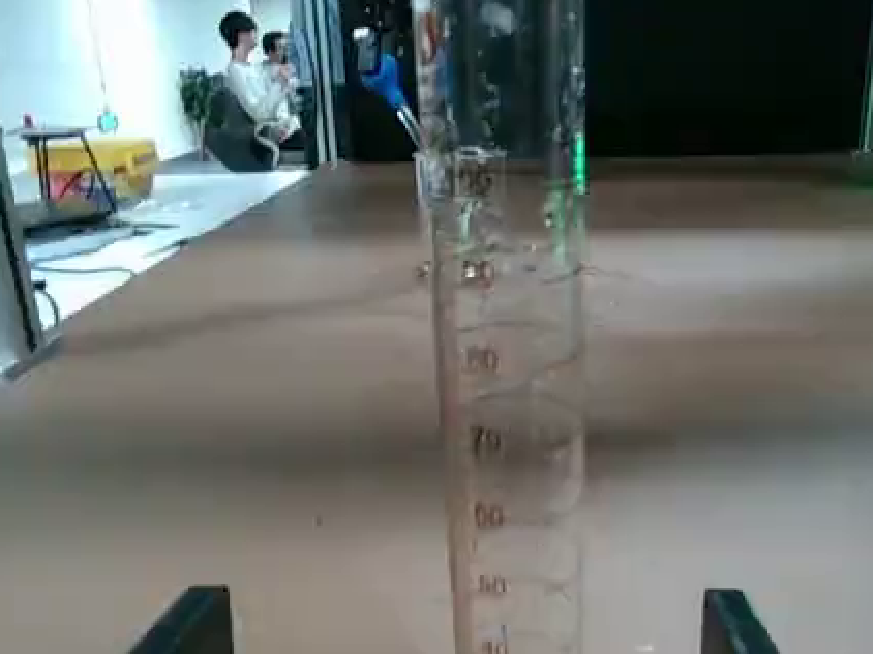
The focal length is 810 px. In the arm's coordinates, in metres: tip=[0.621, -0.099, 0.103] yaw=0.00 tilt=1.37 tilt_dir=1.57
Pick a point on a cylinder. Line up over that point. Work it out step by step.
Cylinder: at (518, 452)
Going straight down, the gripper lands at: (472, 598)
Offset right in the image ≈ 0.010 m
Offset up in the image ≈ 0.008 m
Image right, in the arm's axes = (cos(yaw), sin(yaw)) = (cos(0.00), sin(0.00)) = (1.000, 0.000)
Image up, in the arm's axes = (-sin(yaw), cos(yaw)) = (0.000, 1.000)
Move = offset right × image right + offset up × image up = 0.010 × (1.000, 0.000) + 0.008 × (0.000, 1.000) = (0.010, 0.008) m
Goal = tip + move = (0.621, -0.099) + (0.010, 0.008) = (0.631, -0.091) m
Distance to move = √(0.010² + 0.008²) = 0.013 m
Lined up before moving (within 0.02 m)? 0.013 < 0.02, so yes
